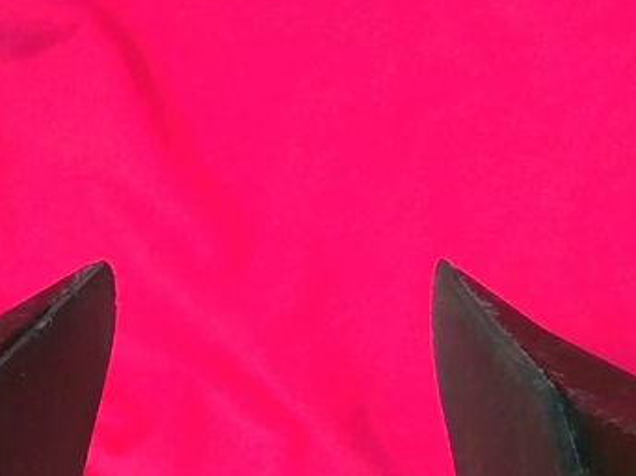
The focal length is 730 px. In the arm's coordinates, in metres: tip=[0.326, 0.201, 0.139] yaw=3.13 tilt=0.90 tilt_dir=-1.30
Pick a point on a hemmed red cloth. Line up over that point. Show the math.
Hemmed red cloth: pixel (278, 28)
Going straight down, the gripper lands at: (399, 236)
Offset right in the image: about -0.046 m
Offset up in the image: about 0.076 m
Image right, in the arm's axes = (cos(yaw), sin(yaw)) = (cos(3.13), sin(3.13)) = (-1.000, 0.012)
Image up, in the arm's axes = (-sin(yaw), cos(yaw)) = (-0.012, -1.000)
Move = offset right * image right + offset up * image up = -0.046 * (-1.000, 0.012) + 0.076 * (-0.012, -1.000) = (0.045, -0.077) m
Target = tip + move = (0.326, 0.201) + (0.045, -0.077) = (0.371, 0.124) m
Length of the move = sqrt(0.045^2 + (-0.077)^2) = 0.089 m
Already lined up (within 0.02 m)? 0.089 >= 0.02, so no
